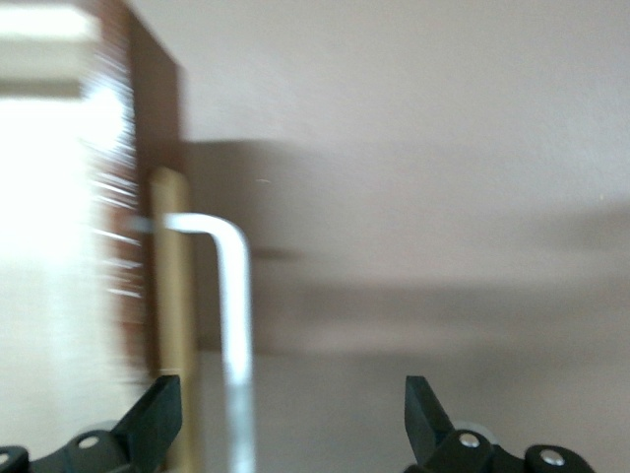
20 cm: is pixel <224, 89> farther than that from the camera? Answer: yes
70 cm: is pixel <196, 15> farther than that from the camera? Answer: no
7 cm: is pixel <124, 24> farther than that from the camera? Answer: yes
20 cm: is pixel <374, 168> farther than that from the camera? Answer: yes
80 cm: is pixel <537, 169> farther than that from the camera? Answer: no
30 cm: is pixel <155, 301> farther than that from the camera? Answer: no
